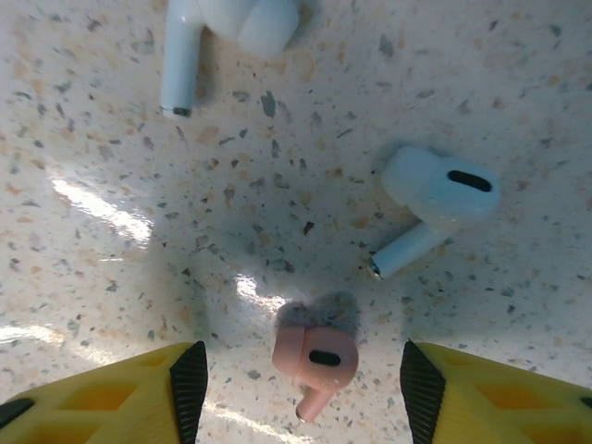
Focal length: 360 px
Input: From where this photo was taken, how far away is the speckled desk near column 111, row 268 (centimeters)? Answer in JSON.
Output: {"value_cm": 9.0}
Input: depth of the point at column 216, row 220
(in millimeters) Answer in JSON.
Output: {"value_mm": 86}
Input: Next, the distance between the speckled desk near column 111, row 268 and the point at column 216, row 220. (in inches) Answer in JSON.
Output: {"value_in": 1.2}
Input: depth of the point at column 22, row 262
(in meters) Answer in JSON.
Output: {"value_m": 0.090}
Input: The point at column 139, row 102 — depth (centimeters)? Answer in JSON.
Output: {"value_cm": 7.6}
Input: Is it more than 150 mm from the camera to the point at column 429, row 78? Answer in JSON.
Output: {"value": false}
